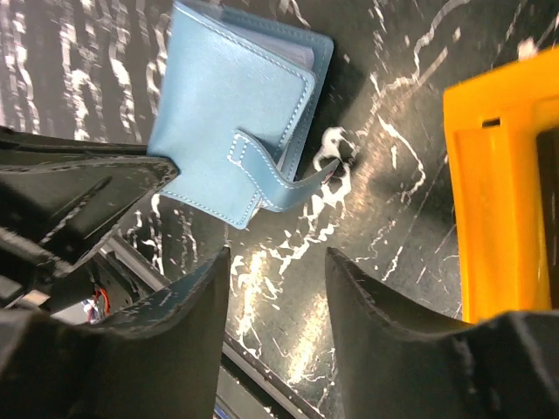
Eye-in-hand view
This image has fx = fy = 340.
Query: How far from the camera would you say the spot at pixel (180, 13) is?
a: 3.8in
b: 5.9in
Result: b: 5.9in
Query: Is the spot at pixel (496, 156) nearer than 2in to the camera or not?
a: Yes
b: No
Result: b: No
Query: the camera and the spot at pixel (372, 236) less than 3in apart?
a: No
b: Yes
Result: a: No
Query: Find the distance between the spot at pixel (42, 15) and the camera.
a: 6.7in
b: 13.8in
c: 3.3in
Result: b: 13.8in
Query: camera to the spot at pixel (446, 126) distance pls
a: 2.7in
b: 8.7in
c: 1.5in
d: 4.8in
Result: d: 4.8in
Query: Between the spot at pixel (42, 15) and the spot at pixel (286, 151), how far is it?
a: 8.3in
b: 13.5in
Result: b: 13.5in
Query: What depth would a depth sensor at the camera report for the spot at pixel (545, 286)?
a: 18.1in
b: 3.1in
c: 10.0in
d: 5.5in
Result: d: 5.5in
